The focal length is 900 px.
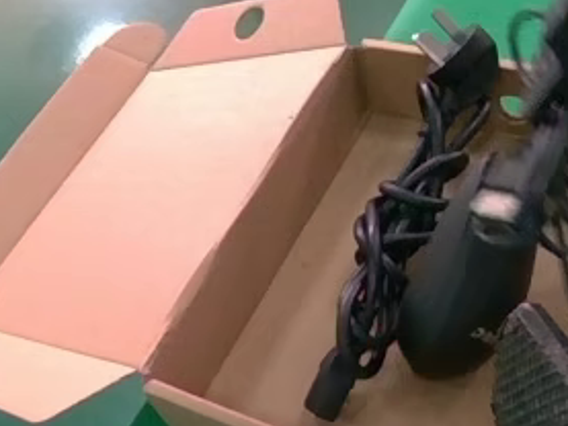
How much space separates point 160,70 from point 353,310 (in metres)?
0.269

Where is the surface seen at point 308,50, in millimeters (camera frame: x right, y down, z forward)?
(13, -98, 561)

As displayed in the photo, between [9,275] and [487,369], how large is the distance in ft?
0.909

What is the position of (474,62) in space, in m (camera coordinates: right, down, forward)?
(0.095, -0.076, 0.484)

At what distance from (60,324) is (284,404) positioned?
13.1cm

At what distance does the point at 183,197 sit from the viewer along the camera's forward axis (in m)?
0.515

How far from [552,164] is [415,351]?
105mm

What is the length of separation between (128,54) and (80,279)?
8.43 inches

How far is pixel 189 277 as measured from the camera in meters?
0.465

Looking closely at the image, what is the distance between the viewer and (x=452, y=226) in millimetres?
406

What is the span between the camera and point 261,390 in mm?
451

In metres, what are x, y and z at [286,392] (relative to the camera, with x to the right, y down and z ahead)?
(0.000, 0.090, 0.447)

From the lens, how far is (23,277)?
51.6 centimetres

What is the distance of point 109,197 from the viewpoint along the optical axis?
53.9 cm

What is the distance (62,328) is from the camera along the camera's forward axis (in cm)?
47.4

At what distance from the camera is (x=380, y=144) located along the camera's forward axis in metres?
0.541

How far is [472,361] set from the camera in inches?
16.77
